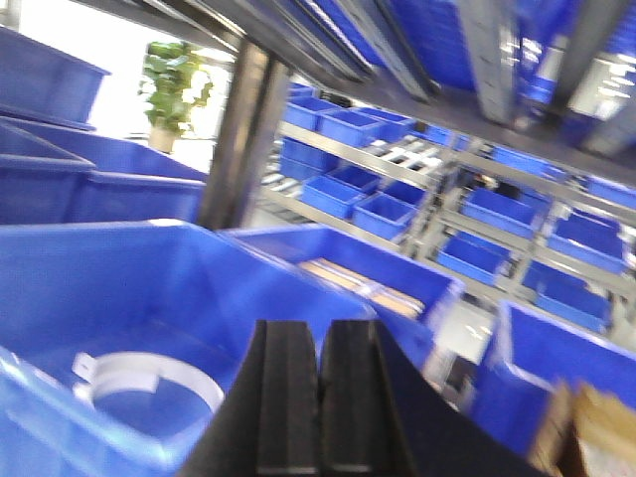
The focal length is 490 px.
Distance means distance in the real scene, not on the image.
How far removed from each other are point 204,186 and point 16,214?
0.322 metres

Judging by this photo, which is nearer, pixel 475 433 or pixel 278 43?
pixel 475 433

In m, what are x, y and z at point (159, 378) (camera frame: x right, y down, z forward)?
(-0.178, 0.177, 0.566)

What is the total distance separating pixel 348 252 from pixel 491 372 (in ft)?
1.530

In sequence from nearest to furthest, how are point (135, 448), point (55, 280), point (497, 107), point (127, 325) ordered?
point (135, 448) → point (55, 280) → point (127, 325) → point (497, 107)

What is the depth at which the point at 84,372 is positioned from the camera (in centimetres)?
53.6

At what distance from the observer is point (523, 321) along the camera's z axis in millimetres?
947

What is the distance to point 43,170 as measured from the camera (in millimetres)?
724

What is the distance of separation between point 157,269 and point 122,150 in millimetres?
620

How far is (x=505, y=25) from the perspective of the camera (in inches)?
17.92

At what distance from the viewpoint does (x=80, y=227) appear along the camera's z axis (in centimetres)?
54.7

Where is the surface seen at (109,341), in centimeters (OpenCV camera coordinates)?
(-26.6, 15.3, 64.4)

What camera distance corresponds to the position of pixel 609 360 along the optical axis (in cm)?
89.6

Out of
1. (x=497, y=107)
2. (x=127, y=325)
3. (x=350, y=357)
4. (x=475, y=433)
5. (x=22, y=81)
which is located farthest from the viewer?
(x=22, y=81)

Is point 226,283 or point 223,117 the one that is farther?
point 223,117

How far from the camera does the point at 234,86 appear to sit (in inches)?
34.62

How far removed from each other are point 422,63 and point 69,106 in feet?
2.842

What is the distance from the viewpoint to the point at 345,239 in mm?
1092

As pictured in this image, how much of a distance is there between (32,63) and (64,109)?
0.423 ft

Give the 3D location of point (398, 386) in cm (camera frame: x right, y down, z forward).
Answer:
(1.5, 3.0, 9.0)

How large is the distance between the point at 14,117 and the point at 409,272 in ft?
3.012

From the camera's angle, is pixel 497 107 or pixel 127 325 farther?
pixel 497 107

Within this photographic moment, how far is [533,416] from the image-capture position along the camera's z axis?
1.938ft
